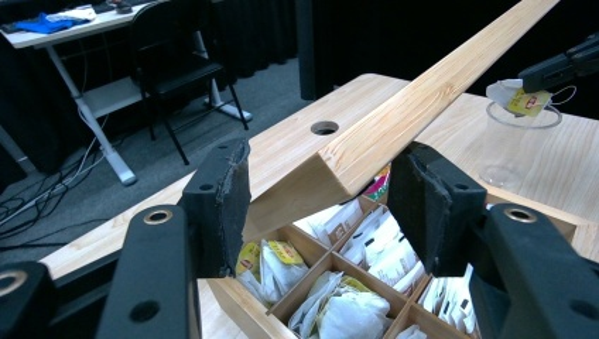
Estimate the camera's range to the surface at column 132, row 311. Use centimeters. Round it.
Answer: 5 centimeters from the camera.
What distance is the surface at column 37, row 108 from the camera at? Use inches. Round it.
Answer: 64 inches.
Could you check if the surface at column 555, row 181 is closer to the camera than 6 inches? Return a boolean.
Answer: false
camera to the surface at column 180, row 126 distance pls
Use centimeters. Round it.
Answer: About 206 centimeters.
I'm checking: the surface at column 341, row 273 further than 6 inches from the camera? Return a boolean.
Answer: true
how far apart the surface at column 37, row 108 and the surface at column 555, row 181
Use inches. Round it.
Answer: They're about 85 inches apart.
